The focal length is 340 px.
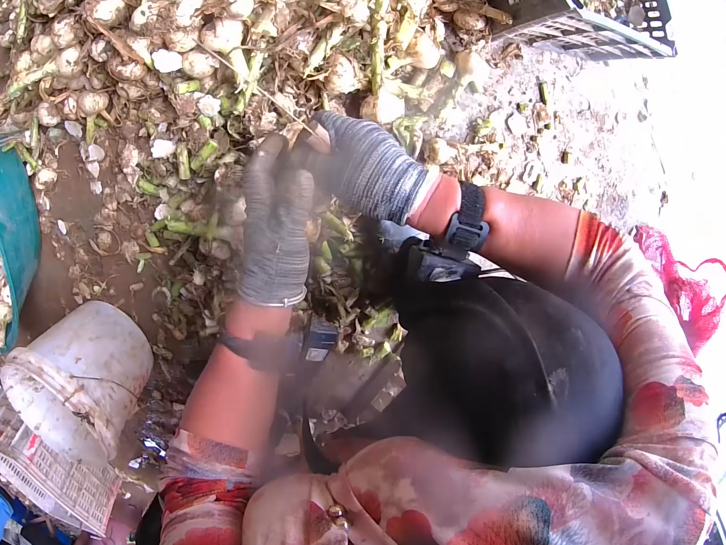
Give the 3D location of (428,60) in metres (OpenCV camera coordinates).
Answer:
(0.104, -0.295, 0.400)

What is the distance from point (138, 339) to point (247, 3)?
0.604 m

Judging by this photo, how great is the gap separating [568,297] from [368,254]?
1.098 feet

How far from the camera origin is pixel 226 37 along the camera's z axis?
291 millimetres

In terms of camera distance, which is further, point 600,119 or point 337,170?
point 600,119

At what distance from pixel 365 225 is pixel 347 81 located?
21.7cm

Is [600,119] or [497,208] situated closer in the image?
[497,208]

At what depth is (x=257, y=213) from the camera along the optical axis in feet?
0.896

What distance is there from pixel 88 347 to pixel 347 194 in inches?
19.79

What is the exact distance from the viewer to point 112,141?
15.78 inches

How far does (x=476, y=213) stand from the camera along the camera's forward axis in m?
0.264

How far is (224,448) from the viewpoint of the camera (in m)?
0.253

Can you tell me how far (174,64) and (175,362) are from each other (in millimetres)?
565

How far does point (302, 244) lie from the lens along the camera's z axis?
10.78 inches

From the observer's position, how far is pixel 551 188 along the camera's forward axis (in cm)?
55.9

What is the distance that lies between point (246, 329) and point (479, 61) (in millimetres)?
470

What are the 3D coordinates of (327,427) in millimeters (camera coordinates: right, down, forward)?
(-72, 358, 713)

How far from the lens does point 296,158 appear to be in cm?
29.6

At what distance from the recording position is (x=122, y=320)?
52.1cm

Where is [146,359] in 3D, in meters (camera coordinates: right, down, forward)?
(-0.424, 0.183, 0.553)
